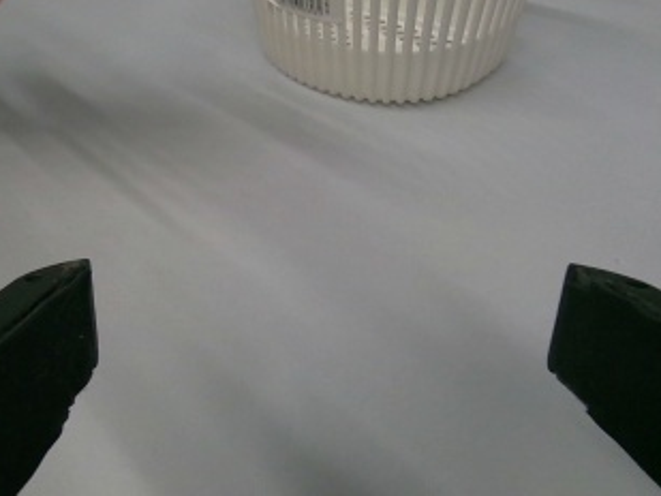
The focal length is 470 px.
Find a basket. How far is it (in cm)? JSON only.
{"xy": [390, 35], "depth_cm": 20.9}
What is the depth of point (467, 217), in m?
0.190
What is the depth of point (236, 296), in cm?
18.0
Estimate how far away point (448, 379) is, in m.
0.149
